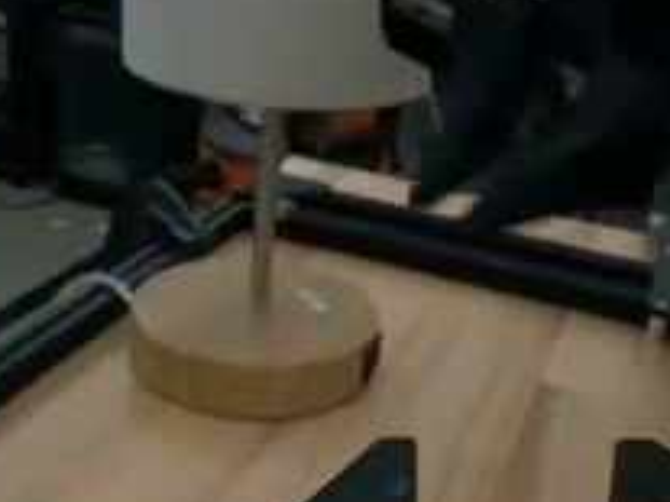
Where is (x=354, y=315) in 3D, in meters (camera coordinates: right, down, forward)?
(0.012, 0.038, 0.603)

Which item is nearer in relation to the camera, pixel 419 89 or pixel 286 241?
pixel 419 89

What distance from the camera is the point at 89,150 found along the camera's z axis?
2940mm

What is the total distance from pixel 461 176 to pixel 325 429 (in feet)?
0.742

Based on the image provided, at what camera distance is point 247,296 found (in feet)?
2.000

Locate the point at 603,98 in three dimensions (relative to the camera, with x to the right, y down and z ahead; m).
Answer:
(0.091, -0.051, 0.350)

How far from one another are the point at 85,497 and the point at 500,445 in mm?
213

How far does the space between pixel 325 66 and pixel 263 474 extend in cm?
19.6

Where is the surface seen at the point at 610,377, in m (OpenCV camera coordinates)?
(0.170, 0.078, 0.634)

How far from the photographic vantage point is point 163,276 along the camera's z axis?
0.624m

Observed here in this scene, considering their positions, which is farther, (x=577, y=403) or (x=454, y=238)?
(x=454, y=238)

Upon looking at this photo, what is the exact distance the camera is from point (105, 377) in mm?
580

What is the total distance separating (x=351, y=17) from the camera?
0.494 metres

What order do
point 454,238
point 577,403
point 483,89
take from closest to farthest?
point 483,89, point 577,403, point 454,238

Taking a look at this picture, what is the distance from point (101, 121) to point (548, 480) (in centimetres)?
252.0

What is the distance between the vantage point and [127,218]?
739 millimetres

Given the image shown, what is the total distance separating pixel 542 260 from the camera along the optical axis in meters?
0.755

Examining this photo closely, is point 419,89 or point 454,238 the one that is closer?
point 419,89

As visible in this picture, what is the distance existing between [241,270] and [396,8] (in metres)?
0.254

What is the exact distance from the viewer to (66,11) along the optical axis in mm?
2877

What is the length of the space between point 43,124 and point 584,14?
107.00 inches

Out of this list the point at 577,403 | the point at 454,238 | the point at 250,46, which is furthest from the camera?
the point at 454,238

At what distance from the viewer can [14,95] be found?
2.880m
